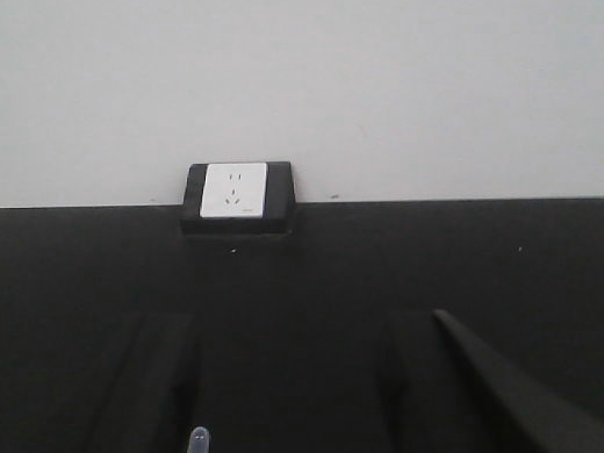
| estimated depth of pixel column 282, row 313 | 60.4 cm |
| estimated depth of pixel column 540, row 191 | 77.2 cm |
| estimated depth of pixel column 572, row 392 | 49.0 cm |
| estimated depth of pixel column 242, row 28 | 70.2 cm |
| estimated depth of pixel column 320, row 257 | 69.1 cm |
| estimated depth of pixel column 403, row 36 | 68.7 cm |
